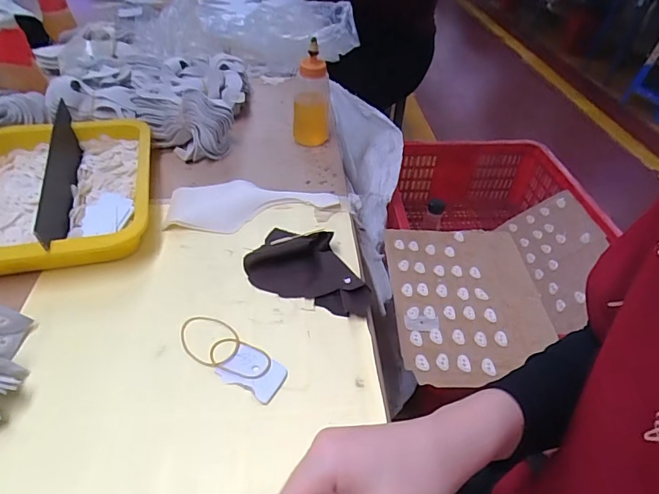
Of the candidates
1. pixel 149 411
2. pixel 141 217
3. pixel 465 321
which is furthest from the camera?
pixel 465 321

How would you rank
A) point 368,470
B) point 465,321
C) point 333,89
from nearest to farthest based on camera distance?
point 368,470, point 465,321, point 333,89

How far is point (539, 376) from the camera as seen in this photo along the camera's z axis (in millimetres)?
349

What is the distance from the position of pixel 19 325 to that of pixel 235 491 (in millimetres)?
233

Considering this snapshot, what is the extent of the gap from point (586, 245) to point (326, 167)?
0.601 meters

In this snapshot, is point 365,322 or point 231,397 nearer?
point 231,397

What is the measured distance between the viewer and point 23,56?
640 millimetres

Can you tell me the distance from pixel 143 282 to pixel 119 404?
0.128 meters

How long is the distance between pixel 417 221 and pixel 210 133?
29.09 inches

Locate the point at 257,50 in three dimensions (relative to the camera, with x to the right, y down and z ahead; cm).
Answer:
(-14.4, -39.5, 89.2)

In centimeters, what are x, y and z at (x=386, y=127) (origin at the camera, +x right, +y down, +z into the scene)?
(11.2, -23.5, 87.3)

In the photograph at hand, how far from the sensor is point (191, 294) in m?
0.425

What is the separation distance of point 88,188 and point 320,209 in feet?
0.870

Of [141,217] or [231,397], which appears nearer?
[231,397]

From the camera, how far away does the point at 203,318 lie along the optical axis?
405 millimetres

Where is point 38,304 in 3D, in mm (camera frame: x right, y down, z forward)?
(-266, 52, 406)

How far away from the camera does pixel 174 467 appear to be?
0.311 m

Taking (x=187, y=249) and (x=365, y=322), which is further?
(x=187, y=249)

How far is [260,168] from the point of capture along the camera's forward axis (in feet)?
1.957

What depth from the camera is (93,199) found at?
19.20 inches

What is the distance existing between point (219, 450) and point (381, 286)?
0.378 m

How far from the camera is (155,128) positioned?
1.970ft

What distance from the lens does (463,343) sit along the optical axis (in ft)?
2.123
